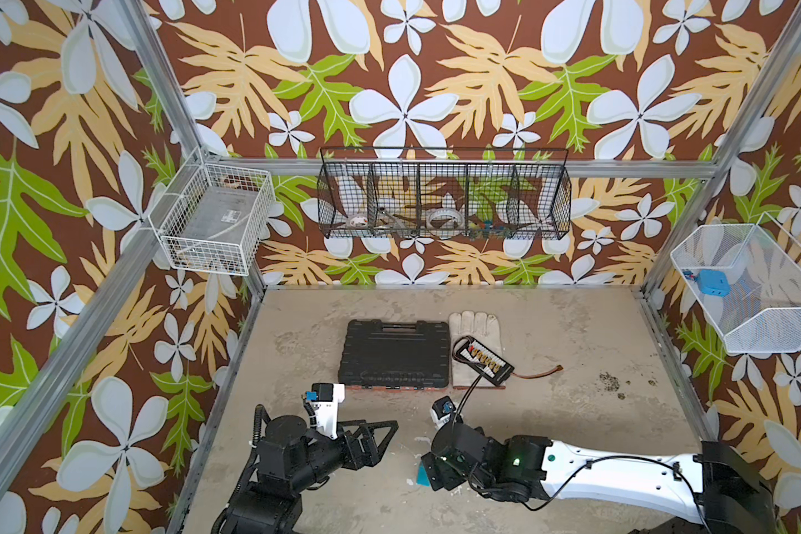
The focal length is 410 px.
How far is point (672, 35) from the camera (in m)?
0.762
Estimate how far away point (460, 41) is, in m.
0.763
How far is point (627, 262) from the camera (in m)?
1.199
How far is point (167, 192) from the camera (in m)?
0.810
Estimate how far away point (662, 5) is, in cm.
72.4
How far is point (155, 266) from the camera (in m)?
0.804
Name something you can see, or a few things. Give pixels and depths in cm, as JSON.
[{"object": "red black power cable", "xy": [559, 367], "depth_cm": 104.9}, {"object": "black charging board", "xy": [467, 350], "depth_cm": 104.5}, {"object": "black wire basket", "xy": [372, 192], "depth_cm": 98.3}, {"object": "black red tool case", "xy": [375, 356], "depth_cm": 102.1}, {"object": "blue object in basket", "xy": [711, 281], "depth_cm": 87.4}]
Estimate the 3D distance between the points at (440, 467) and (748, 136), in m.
0.946
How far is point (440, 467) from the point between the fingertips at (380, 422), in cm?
13.6
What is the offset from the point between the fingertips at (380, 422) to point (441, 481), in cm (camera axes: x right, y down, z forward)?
11.0, 8.7, -5.5
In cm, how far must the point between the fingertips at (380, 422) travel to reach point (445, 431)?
17.4
